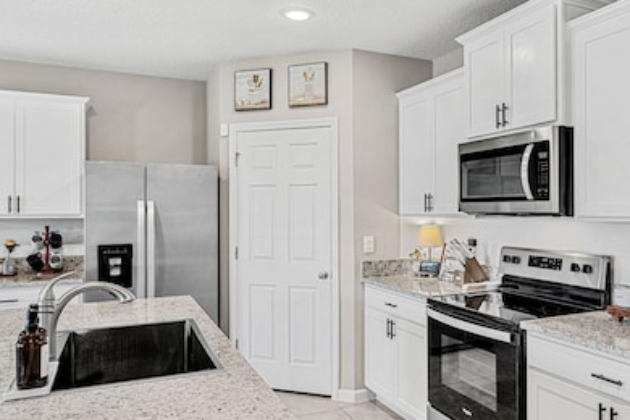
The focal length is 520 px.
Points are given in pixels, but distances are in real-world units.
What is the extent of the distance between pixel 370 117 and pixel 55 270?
8.94ft

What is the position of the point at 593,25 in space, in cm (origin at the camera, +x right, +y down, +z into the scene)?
(126, -84, 223)

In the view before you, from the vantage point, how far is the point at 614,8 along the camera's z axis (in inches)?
83.6

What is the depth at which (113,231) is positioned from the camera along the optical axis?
3.91 m

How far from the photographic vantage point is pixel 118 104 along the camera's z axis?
4.71 meters

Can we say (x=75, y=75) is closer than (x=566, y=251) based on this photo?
No

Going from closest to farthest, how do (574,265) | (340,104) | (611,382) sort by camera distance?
(611,382) < (574,265) < (340,104)

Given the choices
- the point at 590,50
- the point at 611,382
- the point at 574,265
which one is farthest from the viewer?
the point at 574,265

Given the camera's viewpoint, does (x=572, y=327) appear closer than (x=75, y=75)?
Yes

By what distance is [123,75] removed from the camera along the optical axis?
474 centimetres

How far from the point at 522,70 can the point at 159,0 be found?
2.07m

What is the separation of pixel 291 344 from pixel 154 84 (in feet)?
8.55

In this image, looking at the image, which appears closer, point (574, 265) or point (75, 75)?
point (574, 265)

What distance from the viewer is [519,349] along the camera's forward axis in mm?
2204

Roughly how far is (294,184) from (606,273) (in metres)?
2.31

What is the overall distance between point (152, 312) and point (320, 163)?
192 centimetres

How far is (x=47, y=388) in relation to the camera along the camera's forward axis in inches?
57.8

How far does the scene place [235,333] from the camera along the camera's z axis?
4198 mm

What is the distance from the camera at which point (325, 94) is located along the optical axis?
13.0ft

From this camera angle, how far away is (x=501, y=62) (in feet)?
8.92

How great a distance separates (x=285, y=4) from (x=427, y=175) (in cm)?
145

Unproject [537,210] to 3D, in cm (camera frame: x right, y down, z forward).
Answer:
(111, 0, 250)

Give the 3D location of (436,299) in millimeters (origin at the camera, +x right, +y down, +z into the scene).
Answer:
(684, 498, 2839)
